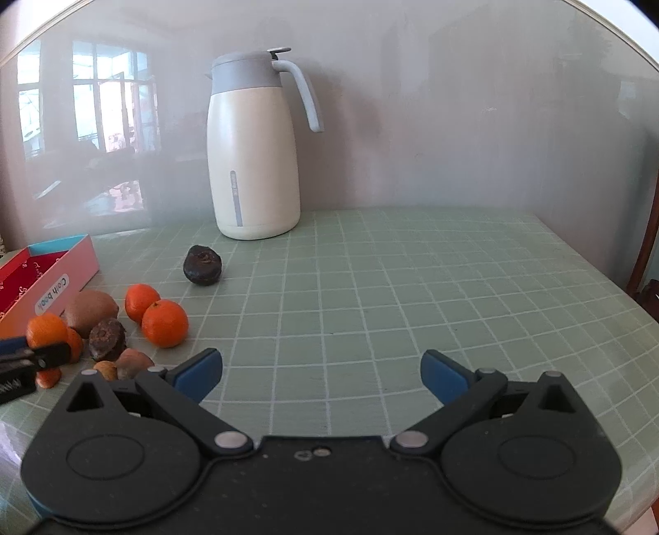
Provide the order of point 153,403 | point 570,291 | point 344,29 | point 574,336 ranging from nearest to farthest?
point 153,403 → point 574,336 → point 570,291 → point 344,29

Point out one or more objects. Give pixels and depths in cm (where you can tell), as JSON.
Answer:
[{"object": "orange", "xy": [45, 329]}, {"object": "table", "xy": [453, 288], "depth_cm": 30.7}]

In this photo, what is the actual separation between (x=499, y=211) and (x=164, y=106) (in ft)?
2.147

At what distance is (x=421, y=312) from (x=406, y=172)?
1.069ft

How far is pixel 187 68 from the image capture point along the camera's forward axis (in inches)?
15.74

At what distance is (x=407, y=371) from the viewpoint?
0.217 metres

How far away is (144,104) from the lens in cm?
42.4

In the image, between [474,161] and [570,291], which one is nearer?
[570,291]

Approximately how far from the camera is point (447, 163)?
0.498 m

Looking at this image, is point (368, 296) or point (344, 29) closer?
point (368, 296)

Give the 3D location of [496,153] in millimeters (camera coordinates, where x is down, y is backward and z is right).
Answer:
(-243, -484, 329)

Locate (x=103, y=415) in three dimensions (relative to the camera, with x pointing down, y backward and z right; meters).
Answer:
(0.032, -0.055, -0.053)

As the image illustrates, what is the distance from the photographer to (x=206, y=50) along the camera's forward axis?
387 mm

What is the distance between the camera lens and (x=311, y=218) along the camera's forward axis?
48.8 centimetres

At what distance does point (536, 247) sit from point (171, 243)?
1.844ft

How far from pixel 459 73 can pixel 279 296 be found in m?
0.485

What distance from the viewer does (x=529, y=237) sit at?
1.371 ft

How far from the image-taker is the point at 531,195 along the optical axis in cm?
52.2
